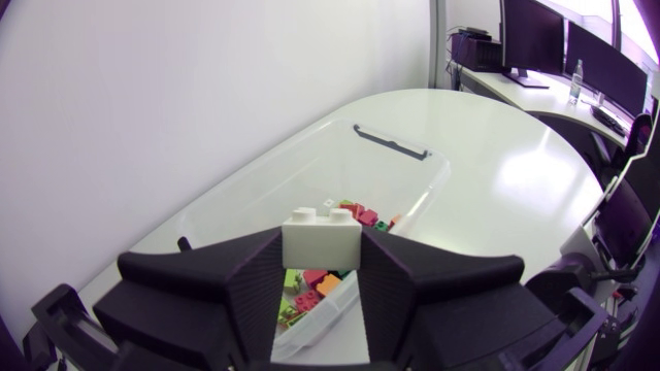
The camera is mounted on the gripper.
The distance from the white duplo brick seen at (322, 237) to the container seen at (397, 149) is 0.24 m.
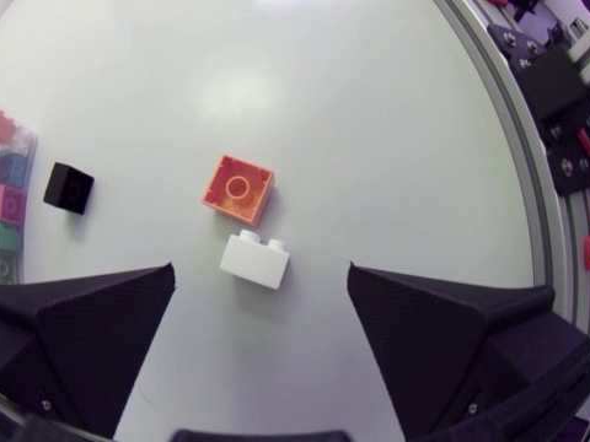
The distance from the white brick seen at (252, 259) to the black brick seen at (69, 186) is 0.14 m.
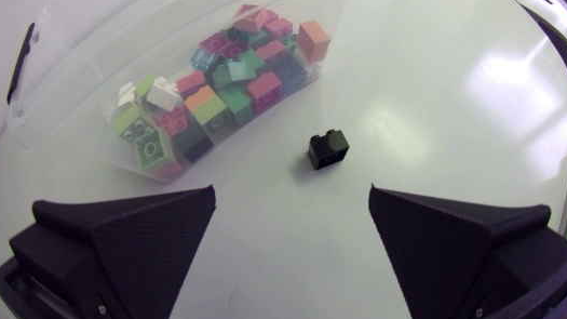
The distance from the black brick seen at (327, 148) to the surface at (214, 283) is 0.16 m.
